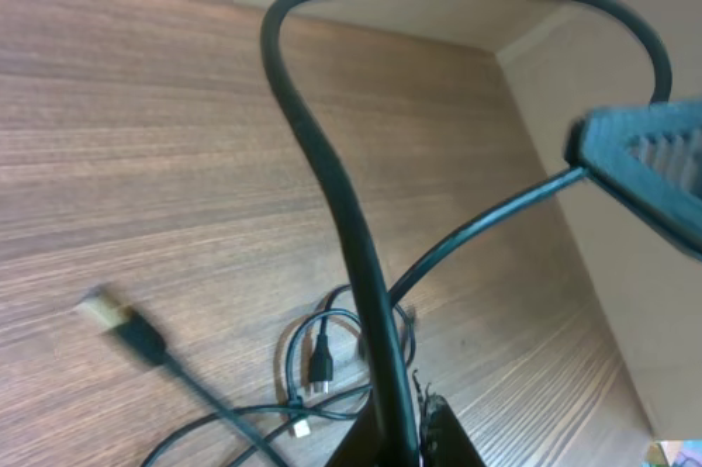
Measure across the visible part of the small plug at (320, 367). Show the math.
Physical size ≈ 5.6 cm
Edges: (320, 331), (320, 393)
Size in pixels = 393 − 331 = 62 px
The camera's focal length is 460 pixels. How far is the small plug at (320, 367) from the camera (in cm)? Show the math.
Depth = focal length × physical size ÷ size in pixels = 460 × 5.6 ÷ 62 = 41.5 cm
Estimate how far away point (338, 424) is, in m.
0.417
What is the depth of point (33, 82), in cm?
33.4
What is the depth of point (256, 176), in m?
0.439
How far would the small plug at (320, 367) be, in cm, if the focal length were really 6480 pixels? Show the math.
Depth = focal length × physical size ÷ size in pixels = 6480 × 5.6 ÷ 62 = 585.3 cm
